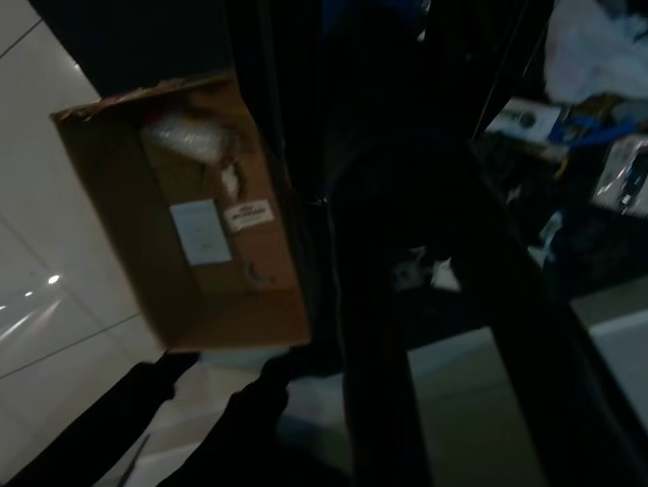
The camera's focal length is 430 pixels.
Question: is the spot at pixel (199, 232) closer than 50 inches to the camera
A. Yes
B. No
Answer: A.

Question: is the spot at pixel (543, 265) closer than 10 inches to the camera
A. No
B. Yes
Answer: A.

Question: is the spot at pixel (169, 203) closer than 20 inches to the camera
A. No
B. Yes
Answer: A.

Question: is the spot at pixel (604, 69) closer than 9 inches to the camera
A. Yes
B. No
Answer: B.

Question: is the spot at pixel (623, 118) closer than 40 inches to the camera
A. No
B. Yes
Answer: B.

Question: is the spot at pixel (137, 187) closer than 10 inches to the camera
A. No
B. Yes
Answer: A.

